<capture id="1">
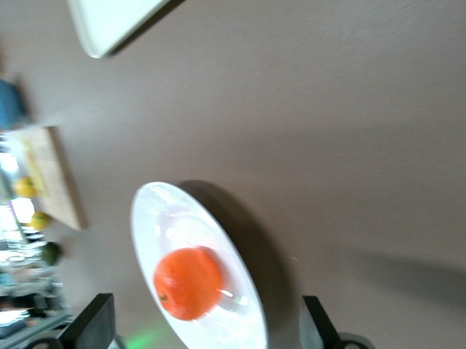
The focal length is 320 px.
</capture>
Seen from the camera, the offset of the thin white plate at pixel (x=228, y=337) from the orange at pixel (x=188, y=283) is 38 mm to the right, 69 mm down and 35 mm forward.
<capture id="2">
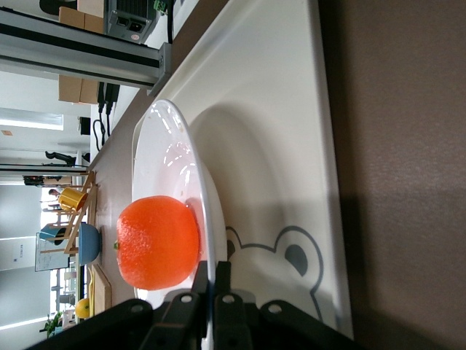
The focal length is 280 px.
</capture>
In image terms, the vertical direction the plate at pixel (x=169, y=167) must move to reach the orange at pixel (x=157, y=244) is down.
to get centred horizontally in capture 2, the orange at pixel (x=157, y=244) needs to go right.
